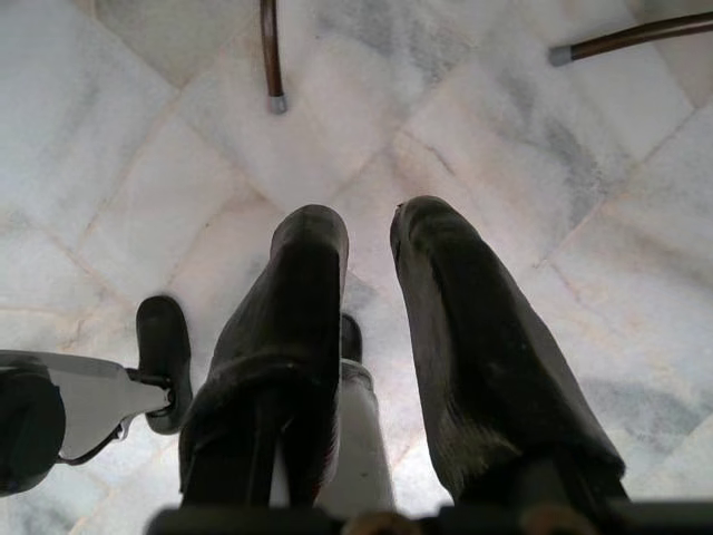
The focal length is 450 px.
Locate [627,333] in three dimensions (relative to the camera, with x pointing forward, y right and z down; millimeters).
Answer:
(659, 405, 103)

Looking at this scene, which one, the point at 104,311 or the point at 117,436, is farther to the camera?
the point at 104,311

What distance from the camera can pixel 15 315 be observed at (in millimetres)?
674

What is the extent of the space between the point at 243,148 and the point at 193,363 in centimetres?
32.8

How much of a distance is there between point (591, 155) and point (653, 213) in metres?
0.126

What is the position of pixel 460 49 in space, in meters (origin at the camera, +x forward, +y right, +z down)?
(0.652, 0.155, -0.314)

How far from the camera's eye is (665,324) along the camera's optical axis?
65.7 cm

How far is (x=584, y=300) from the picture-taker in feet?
2.161

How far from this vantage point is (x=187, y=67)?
2.144ft

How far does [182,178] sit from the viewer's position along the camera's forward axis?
658mm

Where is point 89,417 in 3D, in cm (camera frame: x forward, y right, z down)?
(40.7, -24.2, 14.0)

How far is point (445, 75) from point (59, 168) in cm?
58.8

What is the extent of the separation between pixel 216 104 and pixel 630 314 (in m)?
0.684

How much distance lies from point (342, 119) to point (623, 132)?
0.413m

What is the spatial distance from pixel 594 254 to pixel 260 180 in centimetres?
50.4

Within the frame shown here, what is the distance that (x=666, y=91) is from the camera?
65.1cm

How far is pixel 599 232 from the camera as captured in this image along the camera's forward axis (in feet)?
2.150

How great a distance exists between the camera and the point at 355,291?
0.661 metres

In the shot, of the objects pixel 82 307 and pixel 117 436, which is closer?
pixel 117 436

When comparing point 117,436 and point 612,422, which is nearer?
point 117,436

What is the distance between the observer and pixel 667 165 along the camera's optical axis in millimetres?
652
